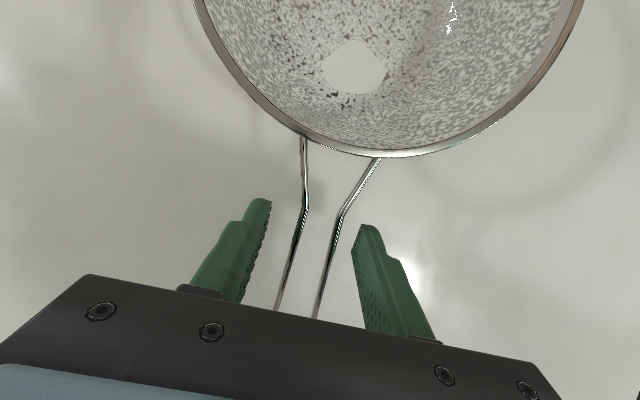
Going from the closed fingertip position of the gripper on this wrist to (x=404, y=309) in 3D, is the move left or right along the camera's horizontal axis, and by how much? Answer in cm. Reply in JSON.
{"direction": "right", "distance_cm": 3.3}

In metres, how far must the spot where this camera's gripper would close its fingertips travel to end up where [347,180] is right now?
0.06

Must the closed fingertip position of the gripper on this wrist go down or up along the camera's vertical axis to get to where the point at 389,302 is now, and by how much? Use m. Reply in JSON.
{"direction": "down", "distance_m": 0.021}

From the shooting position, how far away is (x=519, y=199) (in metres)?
0.22

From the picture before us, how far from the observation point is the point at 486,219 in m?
0.21

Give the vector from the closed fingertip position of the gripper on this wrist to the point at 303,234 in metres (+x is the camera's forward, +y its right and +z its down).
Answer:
(0.050, -0.008, 0.010)

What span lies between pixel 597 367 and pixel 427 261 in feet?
0.62

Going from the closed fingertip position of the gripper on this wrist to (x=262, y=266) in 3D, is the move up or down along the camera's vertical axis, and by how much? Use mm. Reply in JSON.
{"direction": "down", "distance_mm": 34}

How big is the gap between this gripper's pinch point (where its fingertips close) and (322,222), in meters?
0.05

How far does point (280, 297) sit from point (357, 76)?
0.517 ft

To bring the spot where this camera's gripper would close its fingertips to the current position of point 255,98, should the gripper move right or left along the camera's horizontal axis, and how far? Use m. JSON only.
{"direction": "left", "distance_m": 0.025}

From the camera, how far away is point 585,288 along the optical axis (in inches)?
9.00

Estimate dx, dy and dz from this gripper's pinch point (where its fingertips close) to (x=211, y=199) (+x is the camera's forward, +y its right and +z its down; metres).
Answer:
(0.042, -0.074, -0.016)

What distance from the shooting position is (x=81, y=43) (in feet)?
0.58

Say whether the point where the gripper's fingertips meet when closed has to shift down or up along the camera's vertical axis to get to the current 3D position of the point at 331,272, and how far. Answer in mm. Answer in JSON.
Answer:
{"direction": "down", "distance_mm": 40}

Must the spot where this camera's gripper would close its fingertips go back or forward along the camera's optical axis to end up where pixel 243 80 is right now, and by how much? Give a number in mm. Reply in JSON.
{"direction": "back", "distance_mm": 34}

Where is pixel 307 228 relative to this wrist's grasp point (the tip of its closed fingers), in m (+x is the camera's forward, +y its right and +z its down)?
(0.050, -0.005, 0.006)

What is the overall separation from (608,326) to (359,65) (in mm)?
305

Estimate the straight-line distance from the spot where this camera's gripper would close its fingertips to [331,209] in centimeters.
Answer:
5.2

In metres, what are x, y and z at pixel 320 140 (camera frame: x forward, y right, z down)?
(0.125, 0.000, -0.028)
